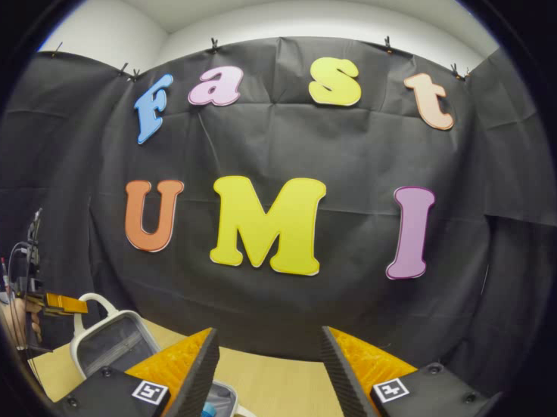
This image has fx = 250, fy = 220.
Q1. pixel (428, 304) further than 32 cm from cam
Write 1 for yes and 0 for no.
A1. 1

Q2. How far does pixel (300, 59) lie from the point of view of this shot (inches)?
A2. Approximately 31.4 in.

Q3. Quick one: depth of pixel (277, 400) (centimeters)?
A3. Approximately 48.5 cm.

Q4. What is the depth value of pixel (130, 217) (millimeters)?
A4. Approximately 877 mm.

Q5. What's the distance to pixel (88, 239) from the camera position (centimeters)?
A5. Approximately 95.5 cm.

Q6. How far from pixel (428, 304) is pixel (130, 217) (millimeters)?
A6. Approximately 1162 mm.

